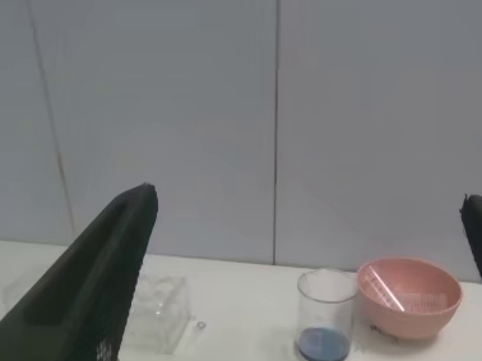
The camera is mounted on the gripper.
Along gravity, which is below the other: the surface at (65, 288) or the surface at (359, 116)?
The surface at (359, 116) is lower.
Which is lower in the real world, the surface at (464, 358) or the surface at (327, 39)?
It's the surface at (464, 358).
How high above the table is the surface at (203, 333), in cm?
Its height is 0.0 cm.
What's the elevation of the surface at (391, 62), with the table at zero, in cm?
Its height is 36.4 cm.
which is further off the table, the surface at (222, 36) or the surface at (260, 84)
It's the surface at (222, 36).
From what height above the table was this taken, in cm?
It's 40.6 cm up.
